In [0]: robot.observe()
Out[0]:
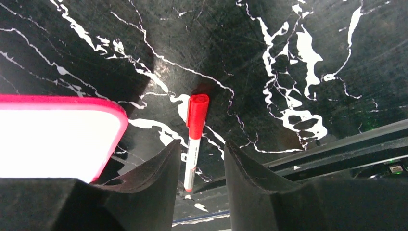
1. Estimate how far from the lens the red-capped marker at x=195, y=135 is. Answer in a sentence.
Looking through the camera, the red-capped marker at x=195, y=135 is about 0.167 m away.
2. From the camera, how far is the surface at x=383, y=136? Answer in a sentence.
Along the camera's viewing axis, the surface at x=383, y=136 is 0.157 m out.
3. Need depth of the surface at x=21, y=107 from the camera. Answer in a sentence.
Looking through the camera, the surface at x=21, y=107 is about 0.091 m away.
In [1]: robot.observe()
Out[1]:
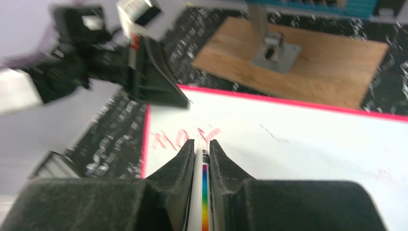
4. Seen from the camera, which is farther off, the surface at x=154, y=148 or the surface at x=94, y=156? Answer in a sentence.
Out of the surface at x=154, y=148 and the surface at x=94, y=156, the one further from the camera is the surface at x=94, y=156.
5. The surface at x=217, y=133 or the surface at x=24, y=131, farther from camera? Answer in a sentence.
Looking at the surface at x=217, y=133 and the surface at x=24, y=131, the one further back is the surface at x=24, y=131.
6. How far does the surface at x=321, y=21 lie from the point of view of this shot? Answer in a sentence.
The depth of the surface at x=321, y=21 is 0.573 m.
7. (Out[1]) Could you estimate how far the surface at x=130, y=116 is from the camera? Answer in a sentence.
The distance from the camera to the surface at x=130, y=116 comes out to 0.626 m.
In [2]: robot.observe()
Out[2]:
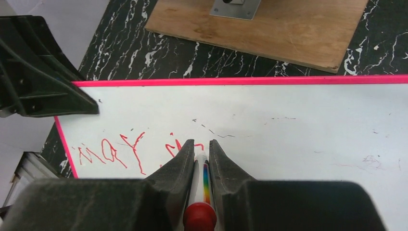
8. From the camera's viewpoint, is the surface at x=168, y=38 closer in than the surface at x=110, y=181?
no
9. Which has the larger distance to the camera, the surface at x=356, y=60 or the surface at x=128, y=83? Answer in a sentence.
Of the two, the surface at x=356, y=60 and the surface at x=128, y=83, the farther is the surface at x=356, y=60.
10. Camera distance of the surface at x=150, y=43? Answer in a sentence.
The estimated depth of the surface at x=150, y=43 from the camera is 0.516 m.
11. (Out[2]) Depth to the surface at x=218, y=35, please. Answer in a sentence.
The distance from the camera to the surface at x=218, y=35 is 0.425 m.
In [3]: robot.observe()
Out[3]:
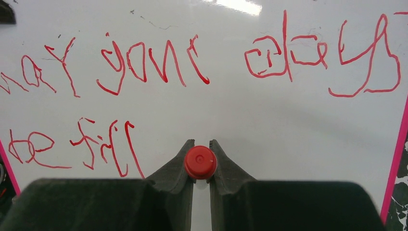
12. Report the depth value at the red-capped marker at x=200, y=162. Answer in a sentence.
The distance from the camera to the red-capped marker at x=200, y=162 comes out to 0.096 m.
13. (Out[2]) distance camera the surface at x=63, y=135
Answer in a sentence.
From the lens, the surface at x=63, y=135 is about 0.264 m away.
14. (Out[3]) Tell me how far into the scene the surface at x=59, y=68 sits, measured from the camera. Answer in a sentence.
Measured from the camera, the surface at x=59, y=68 is 0.200 m away.
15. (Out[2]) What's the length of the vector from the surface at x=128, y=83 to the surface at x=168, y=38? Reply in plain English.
Straight-line distance, the surface at x=128, y=83 to the surface at x=168, y=38: 0.324 m.
